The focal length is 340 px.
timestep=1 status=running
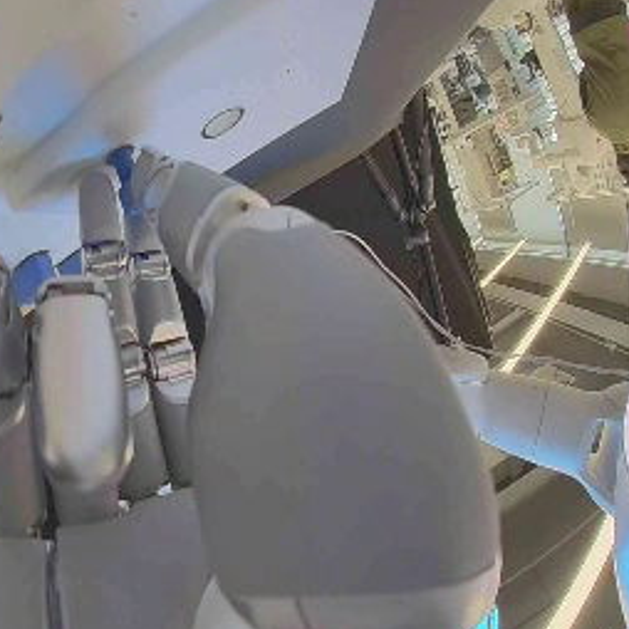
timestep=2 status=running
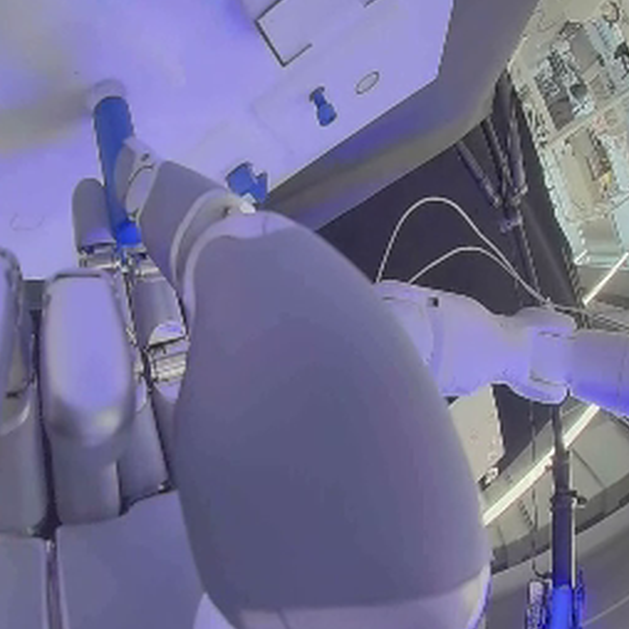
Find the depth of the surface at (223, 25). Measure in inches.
5.0 inches
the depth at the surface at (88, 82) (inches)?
4.1 inches
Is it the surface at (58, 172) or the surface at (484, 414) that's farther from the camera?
The surface at (484, 414)
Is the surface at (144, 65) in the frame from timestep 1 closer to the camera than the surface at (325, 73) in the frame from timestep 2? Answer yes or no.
Yes
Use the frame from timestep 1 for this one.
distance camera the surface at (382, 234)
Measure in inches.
28.1 inches
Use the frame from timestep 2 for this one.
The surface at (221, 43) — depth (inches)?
5.3 inches
